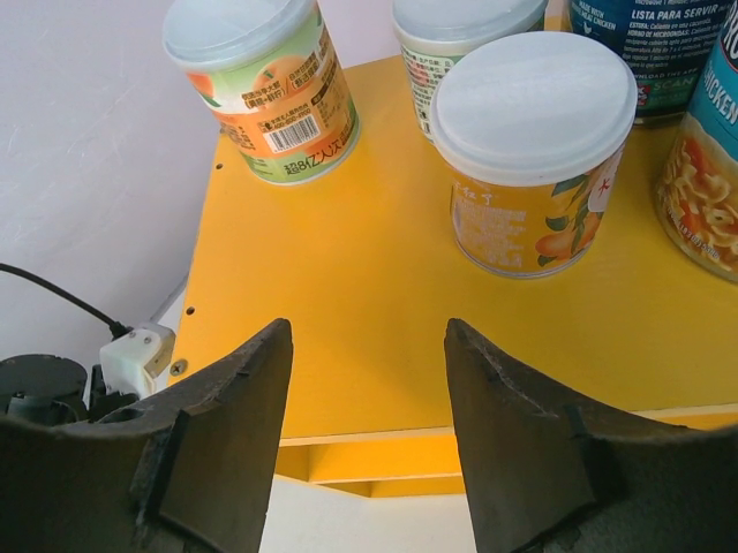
Prompt: Looking through the back of a transparency of this image, is the blue Progresso can located at (x=662, y=37) on the left or right of the small can located at (x=532, y=127)? Return JSON.
Response: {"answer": "left"}

Prompt: Which direction, right or left as seen in the image, should the blue Progresso can located at (x=662, y=37) be nudged to get it closer to the small can located at (x=532, y=127)? Return JSON.
Response: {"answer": "left"}

Prompt: Picture a shutter sliding down over the image from the top. Which gets covered first: the blue Progresso can located at (x=662, y=37) or the small can located at (x=532, y=127)? Return JSON.
Response: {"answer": "the blue Progresso can"}

